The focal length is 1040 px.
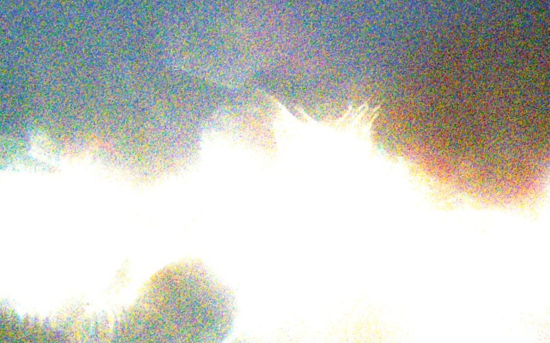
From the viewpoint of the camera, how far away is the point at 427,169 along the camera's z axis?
53.0 feet

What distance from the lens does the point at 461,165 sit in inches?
636

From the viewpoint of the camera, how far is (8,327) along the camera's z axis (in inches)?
697

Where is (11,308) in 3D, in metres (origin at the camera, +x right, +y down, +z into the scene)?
(-5.02, 2.52, 20.59)

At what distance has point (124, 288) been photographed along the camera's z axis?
28.0 meters

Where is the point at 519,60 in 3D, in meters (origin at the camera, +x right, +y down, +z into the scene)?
(7.66, -3.34, 32.25)

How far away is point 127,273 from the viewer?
34.3m

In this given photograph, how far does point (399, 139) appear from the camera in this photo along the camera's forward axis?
16.2m

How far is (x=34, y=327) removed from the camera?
1861 cm

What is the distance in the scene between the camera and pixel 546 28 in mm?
31944

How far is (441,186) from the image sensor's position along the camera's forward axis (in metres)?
16.1
